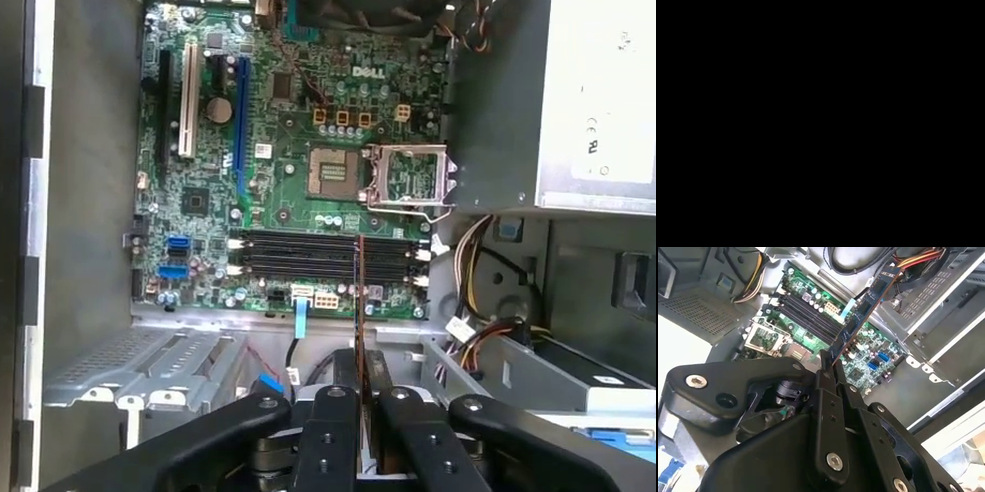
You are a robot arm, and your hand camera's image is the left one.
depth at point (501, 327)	12.4 in.
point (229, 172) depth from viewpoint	13.5 in.
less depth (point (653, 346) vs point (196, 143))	Point (653, 346).
